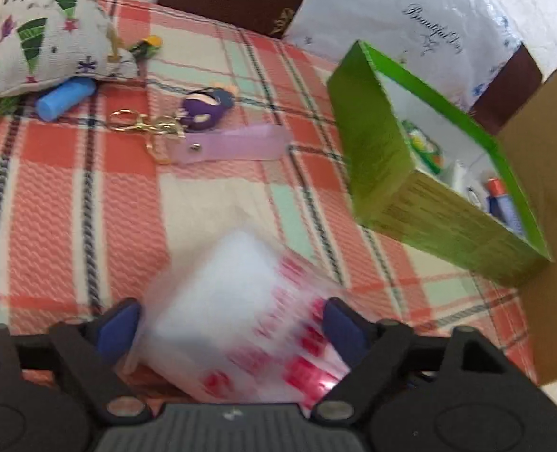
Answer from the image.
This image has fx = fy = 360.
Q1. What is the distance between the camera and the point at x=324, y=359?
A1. 0.135 meters

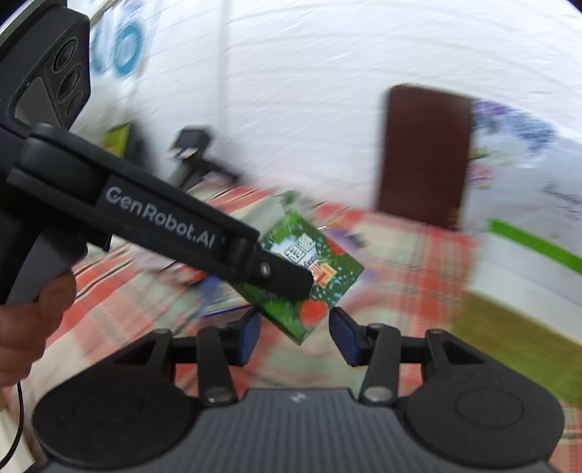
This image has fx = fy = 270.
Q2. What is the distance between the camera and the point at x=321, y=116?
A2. 0.480 meters

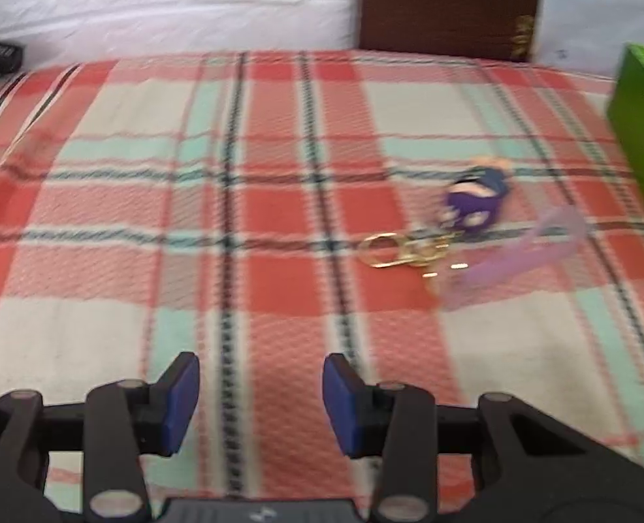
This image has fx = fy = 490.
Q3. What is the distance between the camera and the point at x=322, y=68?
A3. 0.359 meters

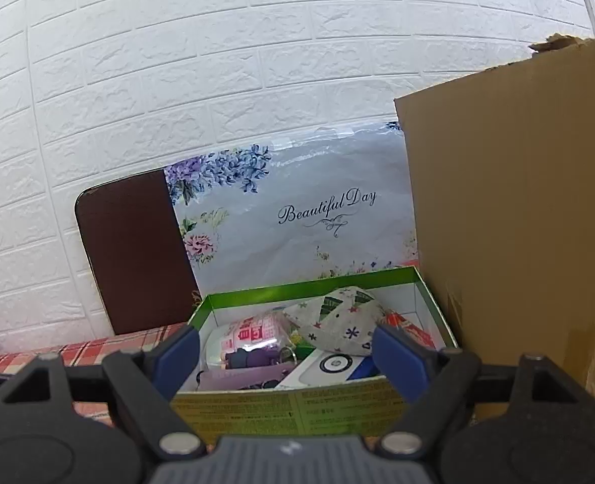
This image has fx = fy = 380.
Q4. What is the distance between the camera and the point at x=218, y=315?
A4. 0.486 meters

